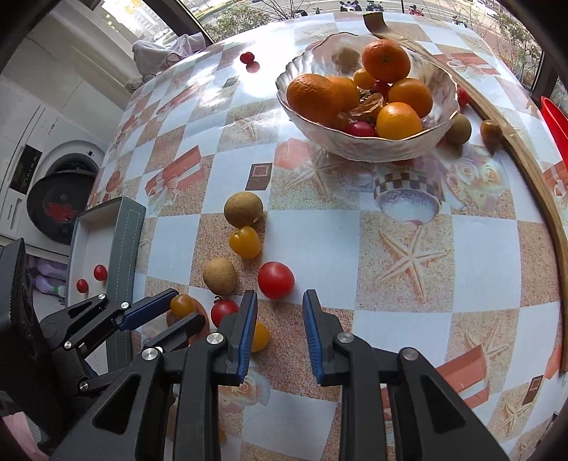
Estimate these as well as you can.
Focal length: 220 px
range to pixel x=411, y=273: 115 mm.
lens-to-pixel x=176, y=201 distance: 203 mm.
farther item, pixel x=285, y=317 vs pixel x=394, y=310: Pixel x=285, y=317.
